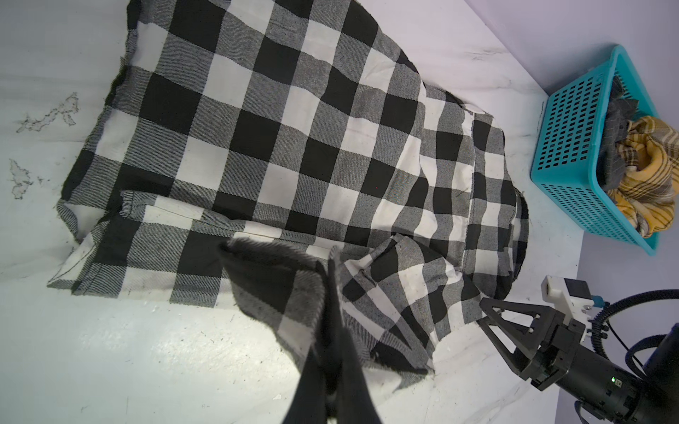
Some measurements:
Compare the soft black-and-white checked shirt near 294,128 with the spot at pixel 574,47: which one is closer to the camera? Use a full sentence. Comparing the soft black-and-white checked shirt near 294,128 and the spot at pixel 574,47, the smaller distance from the camera belongs to the soft black-and-white checked shirt near 294,128.
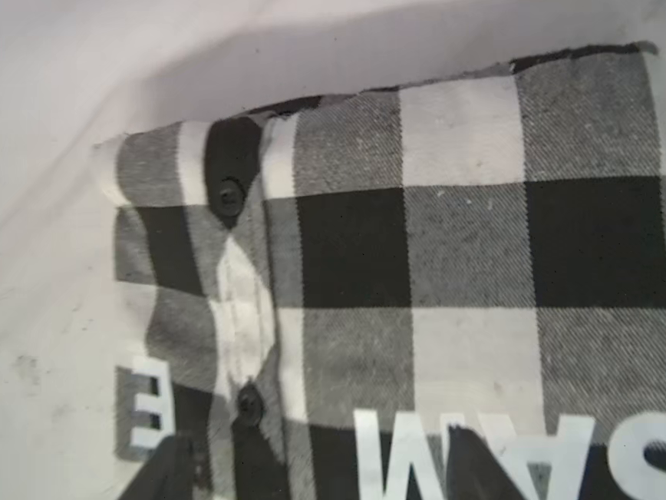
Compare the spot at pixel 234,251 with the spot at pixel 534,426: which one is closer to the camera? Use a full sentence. Comparing the spot at pixel 234,251 and the spot at pixel 534,426, the smaller distance from the camera belongs to the spot at pixel 534,426.
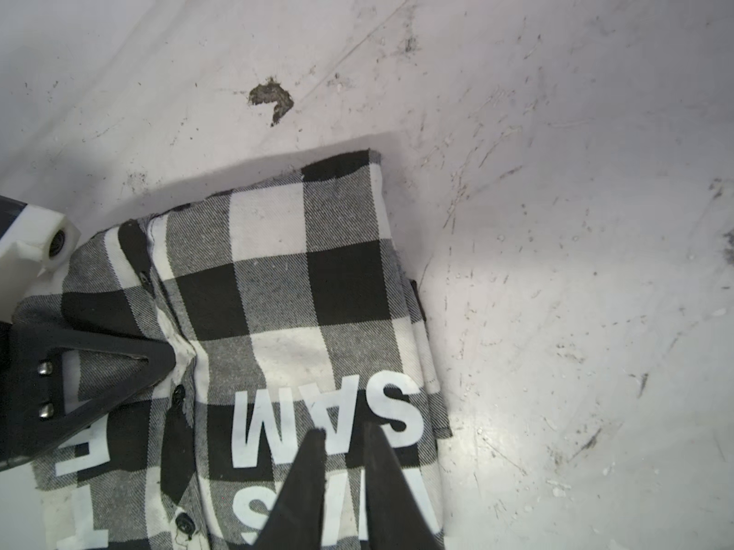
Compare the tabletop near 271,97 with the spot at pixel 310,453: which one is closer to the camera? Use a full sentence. Comparing the tabletop near 271,97 and the spot at pixel 310,453, the smaller distance from the camera belongs to the spot at pixel 310,453.
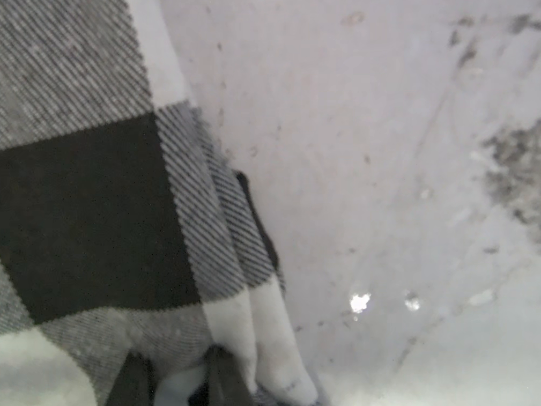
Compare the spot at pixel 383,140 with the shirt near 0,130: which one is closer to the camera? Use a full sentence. Comparing the spot at pixel 383,140 and the shirt near 0,130, the smaller distance from the camera belongs to the shirt near 0,130.
